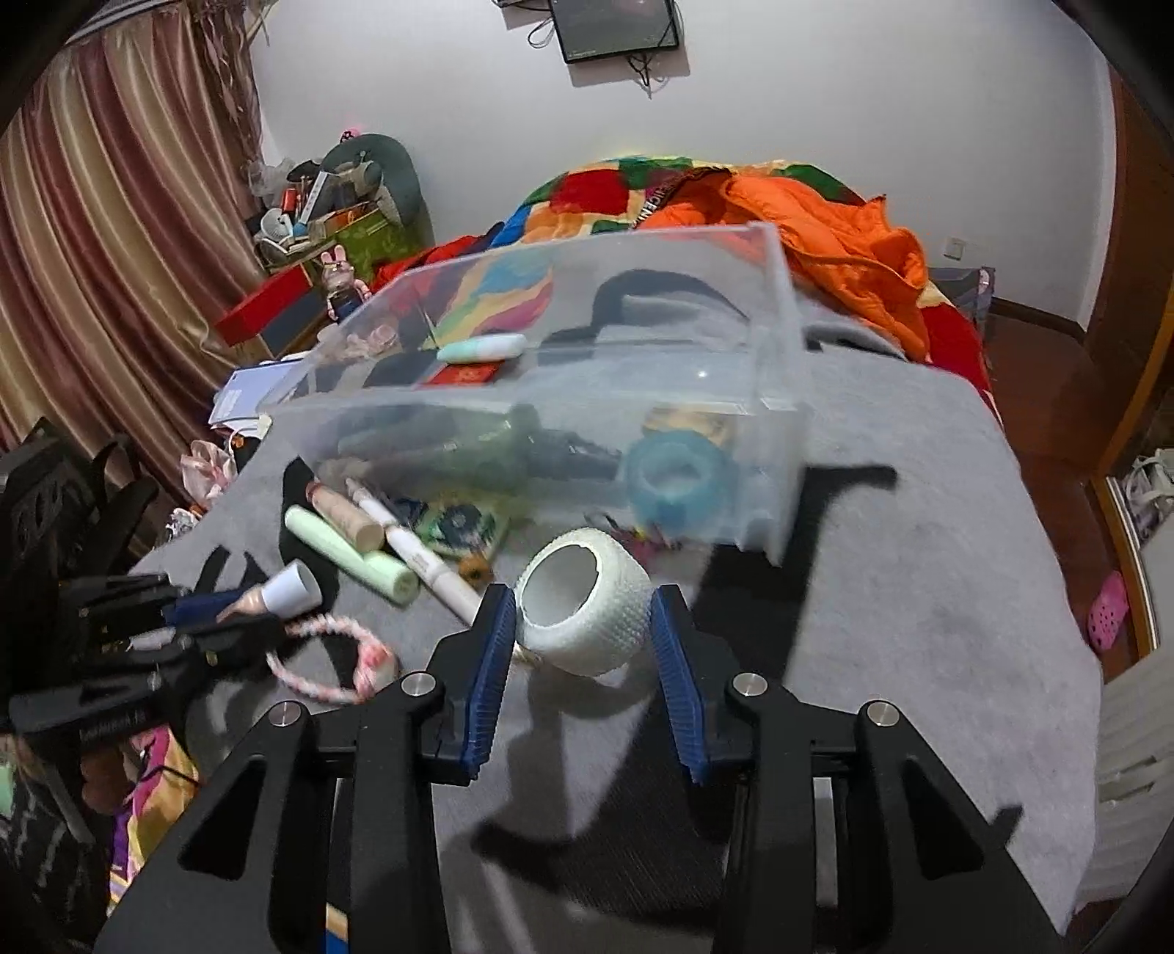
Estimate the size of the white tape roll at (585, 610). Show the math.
Real size ≈ 3.6 cm
Opposite edges: (546, 661), (622, 547)
Size in pixels = sqrt((622 - 546)^2 + (661 - 547)^2) = 137 px
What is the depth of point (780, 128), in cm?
109.3
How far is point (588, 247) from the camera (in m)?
0.243
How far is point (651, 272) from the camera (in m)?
0.244
